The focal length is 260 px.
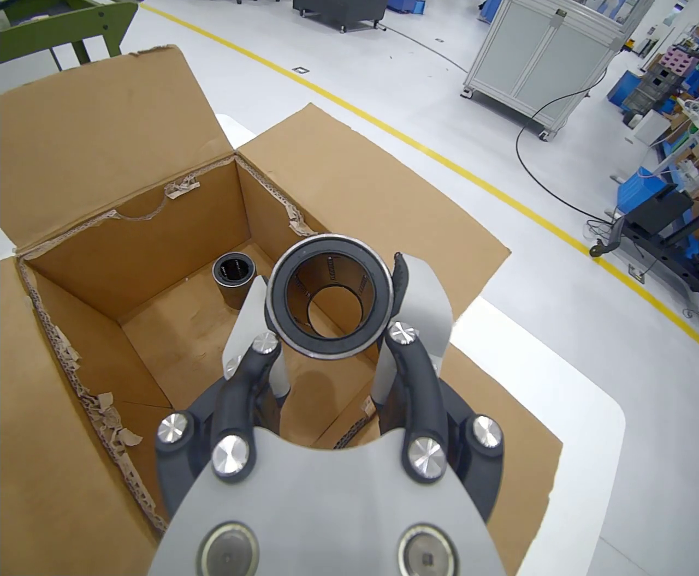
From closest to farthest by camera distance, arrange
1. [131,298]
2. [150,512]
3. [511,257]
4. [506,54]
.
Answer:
1. [150,512]
2. [131,298]
3. [511,257]
4. [506,54]

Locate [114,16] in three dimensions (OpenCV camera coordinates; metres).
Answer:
(-0.500, -0.578, 0.498)

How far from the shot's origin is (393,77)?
2.463 meters

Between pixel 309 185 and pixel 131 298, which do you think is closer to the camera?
pixel 309 185

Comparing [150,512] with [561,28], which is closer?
[150,512]

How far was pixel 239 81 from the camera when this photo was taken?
2.012 meters

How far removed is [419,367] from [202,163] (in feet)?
1.019

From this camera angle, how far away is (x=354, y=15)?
9.527 feet

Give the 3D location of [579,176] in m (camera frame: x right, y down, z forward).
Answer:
(2.048, -0.864, 2.070)

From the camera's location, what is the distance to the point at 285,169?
0.288 meters

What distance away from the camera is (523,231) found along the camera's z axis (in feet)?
5.059

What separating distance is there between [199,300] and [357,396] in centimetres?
25.2

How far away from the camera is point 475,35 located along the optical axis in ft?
12.257

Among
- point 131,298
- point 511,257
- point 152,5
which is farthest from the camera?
point 152,5

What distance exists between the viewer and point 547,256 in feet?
4.753

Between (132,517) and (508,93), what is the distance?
332.5 cm

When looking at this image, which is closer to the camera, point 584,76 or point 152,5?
point 584,76

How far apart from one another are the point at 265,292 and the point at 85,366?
19.6 centimetres

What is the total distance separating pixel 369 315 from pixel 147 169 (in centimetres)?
28.5

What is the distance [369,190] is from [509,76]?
9.897 feet

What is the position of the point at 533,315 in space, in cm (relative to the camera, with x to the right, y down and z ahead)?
(93.2, 18.4, 120.8)

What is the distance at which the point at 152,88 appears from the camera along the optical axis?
0.805 ft

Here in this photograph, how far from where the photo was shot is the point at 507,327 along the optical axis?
16.65 inches
